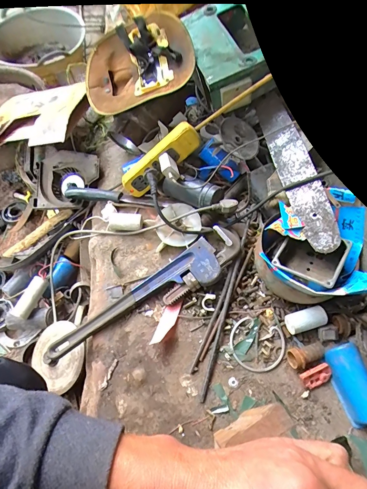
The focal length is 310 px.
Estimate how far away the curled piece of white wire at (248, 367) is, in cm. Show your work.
Opposite edges: (251, 317), (251, 372)
Physical span ≈ 9.7 cm
Span in the image = 372 − 317 = 55 px
Distance from the camera = focal length × physical span / span in the image = 310 × 9.7 / 55 = 54.7 cm
